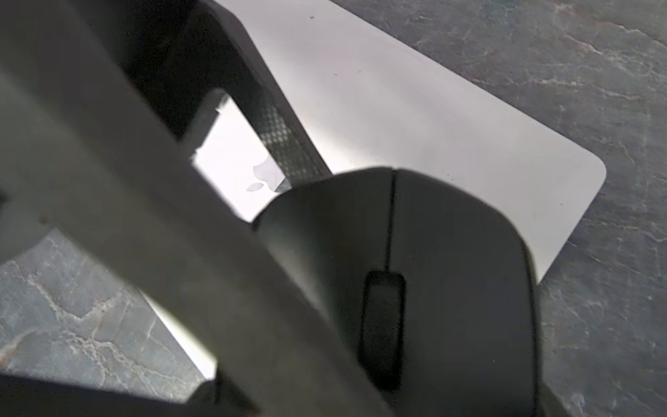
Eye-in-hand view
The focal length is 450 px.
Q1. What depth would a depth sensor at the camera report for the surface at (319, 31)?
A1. 299 millimeters.

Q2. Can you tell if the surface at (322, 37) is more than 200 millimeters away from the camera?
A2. Yep.

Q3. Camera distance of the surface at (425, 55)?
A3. 283 millimeters.

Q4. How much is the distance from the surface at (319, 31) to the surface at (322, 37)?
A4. 6 millimeters.

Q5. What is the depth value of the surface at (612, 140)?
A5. 235 millimeters.

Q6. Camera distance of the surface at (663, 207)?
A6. 220 millimeters.

